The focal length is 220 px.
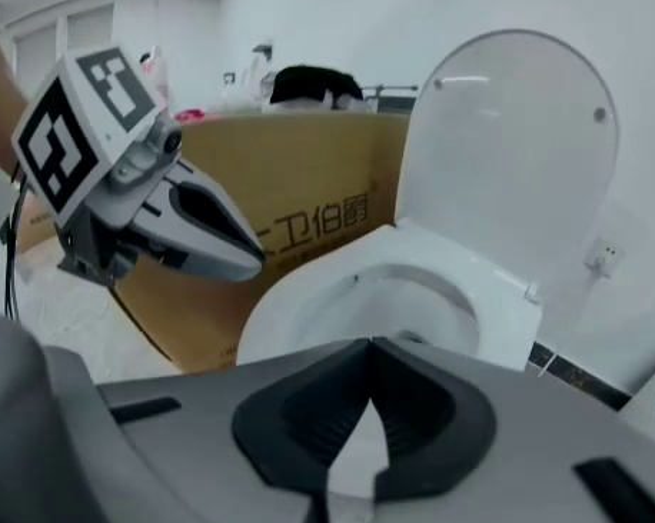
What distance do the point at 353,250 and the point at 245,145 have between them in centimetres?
27.0

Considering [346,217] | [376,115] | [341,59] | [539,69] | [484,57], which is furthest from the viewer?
[341,59]

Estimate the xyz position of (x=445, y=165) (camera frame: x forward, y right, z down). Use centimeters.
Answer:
(33.7, 21.7, -18.0)

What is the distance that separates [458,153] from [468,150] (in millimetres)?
20

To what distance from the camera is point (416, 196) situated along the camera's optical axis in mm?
413

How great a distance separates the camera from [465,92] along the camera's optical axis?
25.1 cm

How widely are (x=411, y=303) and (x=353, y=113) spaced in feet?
1.45

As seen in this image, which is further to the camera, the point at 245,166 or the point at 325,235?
the point at 325,235

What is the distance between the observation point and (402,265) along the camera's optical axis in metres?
0.39

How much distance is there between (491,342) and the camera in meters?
0.24

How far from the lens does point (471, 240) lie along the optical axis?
34.7 centimetres

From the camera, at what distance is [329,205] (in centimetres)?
48.7

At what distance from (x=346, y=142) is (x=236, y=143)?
0.748 feet

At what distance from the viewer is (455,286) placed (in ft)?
1.07

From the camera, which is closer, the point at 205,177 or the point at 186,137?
the point at 205,177

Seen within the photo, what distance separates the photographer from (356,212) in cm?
54.3

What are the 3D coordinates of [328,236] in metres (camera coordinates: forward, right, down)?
(0.527, 0.001, -0.061)

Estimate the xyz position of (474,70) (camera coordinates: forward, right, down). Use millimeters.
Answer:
(222, 232, -318)

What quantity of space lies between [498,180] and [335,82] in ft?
1.38

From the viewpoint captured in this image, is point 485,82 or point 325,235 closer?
point 485,82

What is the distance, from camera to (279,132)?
335 mm

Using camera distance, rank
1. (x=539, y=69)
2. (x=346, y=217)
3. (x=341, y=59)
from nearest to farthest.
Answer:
(x=539, y=69), (x=346, y=217), (x=341, y=59)

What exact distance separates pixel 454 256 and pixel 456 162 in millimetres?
179
